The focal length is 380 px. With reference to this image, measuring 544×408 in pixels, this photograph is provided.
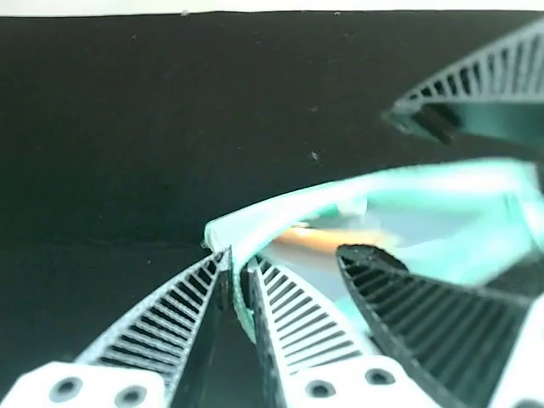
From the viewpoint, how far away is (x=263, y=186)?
301mm

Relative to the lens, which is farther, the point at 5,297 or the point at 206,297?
the point at 5,297

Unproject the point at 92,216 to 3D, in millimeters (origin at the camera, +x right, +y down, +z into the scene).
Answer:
(-138, 9, 296)

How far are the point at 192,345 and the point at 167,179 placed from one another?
0.727 ft

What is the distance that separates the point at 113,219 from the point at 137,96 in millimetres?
106

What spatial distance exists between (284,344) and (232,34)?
0.308 meters

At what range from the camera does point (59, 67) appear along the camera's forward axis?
33.2 cm

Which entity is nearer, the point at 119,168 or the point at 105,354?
the point at 105,354

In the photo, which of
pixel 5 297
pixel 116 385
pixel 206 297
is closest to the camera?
pixel 116 385

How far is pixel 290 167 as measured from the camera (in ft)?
1.007

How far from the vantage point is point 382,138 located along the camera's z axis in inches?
12.42

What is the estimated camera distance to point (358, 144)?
0.314 meters

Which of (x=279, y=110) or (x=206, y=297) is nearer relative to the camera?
(x=206, y=297)

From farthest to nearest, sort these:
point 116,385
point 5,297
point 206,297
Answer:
point 5,297 → point 206,297 → point 116,385

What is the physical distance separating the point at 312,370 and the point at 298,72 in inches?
11.38

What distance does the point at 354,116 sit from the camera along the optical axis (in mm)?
320

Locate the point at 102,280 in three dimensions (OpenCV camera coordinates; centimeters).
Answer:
(-12.4, 5.6, 28.2)

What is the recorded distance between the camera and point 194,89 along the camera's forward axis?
32.4 centimetres

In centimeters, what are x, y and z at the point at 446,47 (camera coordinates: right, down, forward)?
(15.2, -13.7, 33.6)

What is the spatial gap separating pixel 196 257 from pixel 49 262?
109 mm

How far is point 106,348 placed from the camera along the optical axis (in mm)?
91

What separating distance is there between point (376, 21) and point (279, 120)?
0.130 metres

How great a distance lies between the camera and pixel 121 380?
7.7 cm
